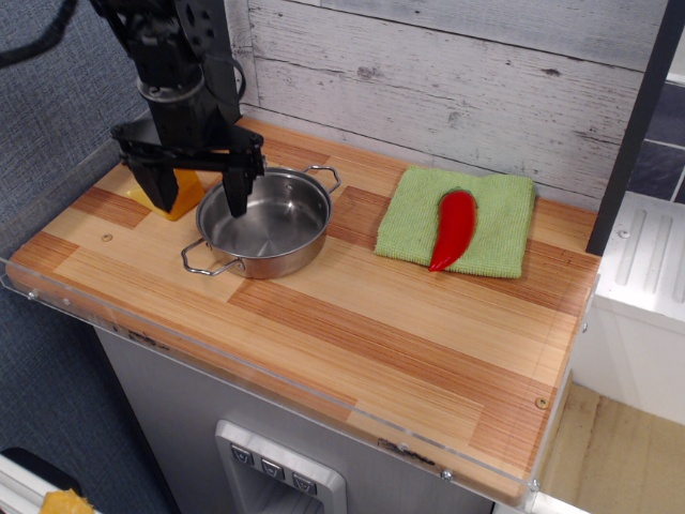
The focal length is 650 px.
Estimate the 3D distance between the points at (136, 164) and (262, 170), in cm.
8.5
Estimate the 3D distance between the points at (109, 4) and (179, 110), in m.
0.083
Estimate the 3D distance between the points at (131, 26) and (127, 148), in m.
0.091
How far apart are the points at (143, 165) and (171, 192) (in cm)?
4.7
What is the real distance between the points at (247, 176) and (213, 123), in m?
0.041
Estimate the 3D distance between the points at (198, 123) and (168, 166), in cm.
5.3
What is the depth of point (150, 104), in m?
0.388
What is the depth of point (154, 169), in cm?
44.4
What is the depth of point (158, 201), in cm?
46.8
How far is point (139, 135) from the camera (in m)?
0.431
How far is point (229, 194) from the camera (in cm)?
45.0
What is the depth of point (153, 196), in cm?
46.3
